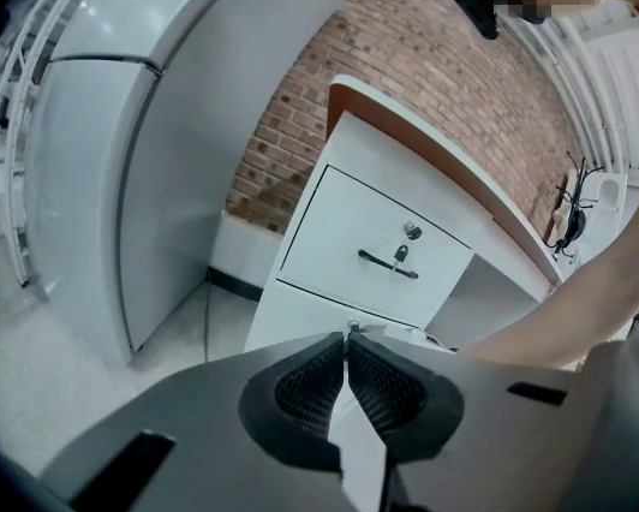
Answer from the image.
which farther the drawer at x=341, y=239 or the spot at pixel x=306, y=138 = the spot at pixel x=306, y=138
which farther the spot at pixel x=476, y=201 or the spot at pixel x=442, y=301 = the spot at pixel x=442, y=301
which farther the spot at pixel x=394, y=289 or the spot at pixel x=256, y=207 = the spot at pixel x=256, y=207
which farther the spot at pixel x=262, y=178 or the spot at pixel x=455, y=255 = the spot at pixel x=262, y=178
